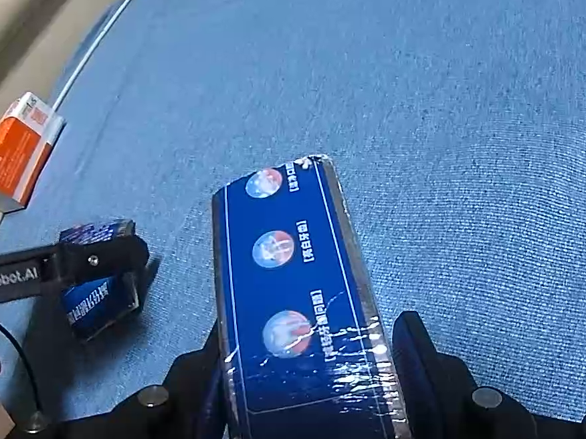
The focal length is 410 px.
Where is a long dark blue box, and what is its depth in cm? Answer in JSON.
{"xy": [302, 307], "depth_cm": 10.1}
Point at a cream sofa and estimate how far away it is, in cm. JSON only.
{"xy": [41, 7], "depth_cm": 52.9}
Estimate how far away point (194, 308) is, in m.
0.191
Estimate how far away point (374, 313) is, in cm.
9.8
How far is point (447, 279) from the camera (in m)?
0.140
